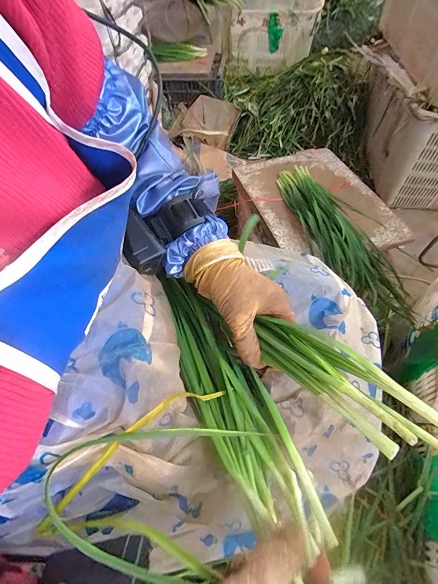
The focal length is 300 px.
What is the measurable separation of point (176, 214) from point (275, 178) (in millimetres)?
629

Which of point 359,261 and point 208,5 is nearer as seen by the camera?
point 359,261

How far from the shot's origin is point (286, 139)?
126.2 cm

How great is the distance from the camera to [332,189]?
82.6cm

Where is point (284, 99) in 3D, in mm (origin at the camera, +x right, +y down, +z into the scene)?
(263, -771, 1198)

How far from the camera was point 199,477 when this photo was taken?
0.910 ft

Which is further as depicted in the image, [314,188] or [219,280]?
[314,188]

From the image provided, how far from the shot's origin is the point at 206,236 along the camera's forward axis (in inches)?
11.57

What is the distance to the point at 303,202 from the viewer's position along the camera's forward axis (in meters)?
0.74

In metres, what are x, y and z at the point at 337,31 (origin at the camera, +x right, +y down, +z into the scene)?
(0.650, -1.433, 1.643)

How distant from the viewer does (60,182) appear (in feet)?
0.64

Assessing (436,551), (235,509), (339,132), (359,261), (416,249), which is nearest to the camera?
(235,509)

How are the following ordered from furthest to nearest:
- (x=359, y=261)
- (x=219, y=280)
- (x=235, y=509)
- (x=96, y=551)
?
(x=359, y=261) → (x=235, y=509) → (x=219, y=280) → (x=96, y=551)

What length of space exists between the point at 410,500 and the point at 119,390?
49.8 cm

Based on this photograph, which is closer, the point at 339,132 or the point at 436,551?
the point at 436,551

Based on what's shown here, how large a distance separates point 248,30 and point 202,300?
1.77m

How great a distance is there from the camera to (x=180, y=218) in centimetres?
29.4

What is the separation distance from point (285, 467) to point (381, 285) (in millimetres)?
486

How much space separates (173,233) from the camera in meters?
0.30

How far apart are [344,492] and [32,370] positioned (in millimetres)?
376

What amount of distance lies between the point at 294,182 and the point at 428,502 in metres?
0.71

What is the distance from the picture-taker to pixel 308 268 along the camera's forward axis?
0.43m

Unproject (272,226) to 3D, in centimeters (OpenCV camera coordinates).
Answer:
(12.9, -15.7, 71.9)
